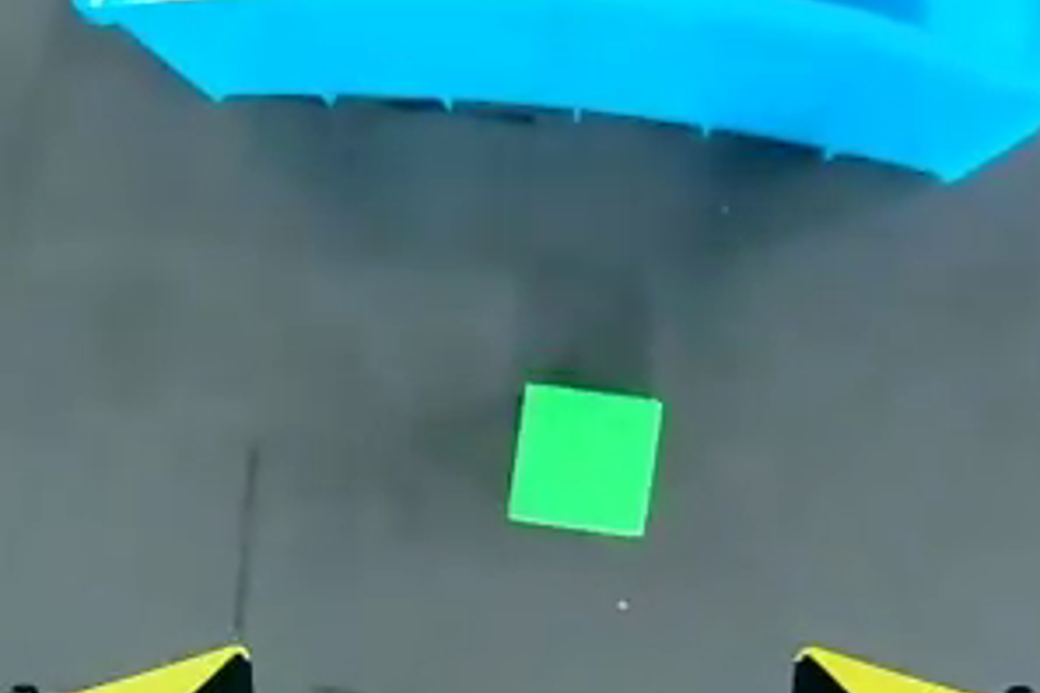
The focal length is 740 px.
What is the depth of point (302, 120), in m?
0.190
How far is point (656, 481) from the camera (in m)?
0.184
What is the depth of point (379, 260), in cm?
18.9
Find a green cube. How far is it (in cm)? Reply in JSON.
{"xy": [583, 467], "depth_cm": 15.7}
